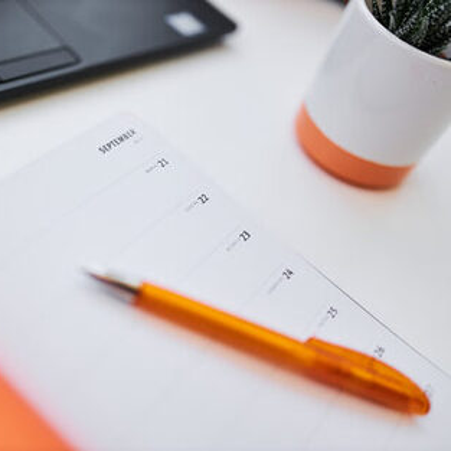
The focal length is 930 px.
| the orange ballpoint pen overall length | 13.2 centimeters |
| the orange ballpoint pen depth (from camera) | 33.7 centimeters |
